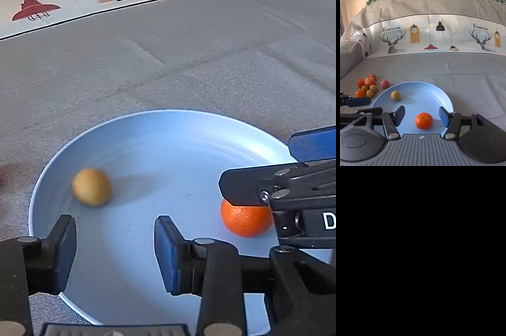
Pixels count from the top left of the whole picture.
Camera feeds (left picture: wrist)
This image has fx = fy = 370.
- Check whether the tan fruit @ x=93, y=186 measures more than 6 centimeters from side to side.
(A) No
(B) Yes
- (A)
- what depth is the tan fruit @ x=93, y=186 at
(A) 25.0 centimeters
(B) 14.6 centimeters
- (A)
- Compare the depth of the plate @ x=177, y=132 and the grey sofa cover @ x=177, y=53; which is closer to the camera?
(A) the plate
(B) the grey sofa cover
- (A)
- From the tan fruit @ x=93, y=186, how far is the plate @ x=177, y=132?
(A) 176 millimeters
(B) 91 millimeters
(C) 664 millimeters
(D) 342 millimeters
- (B)
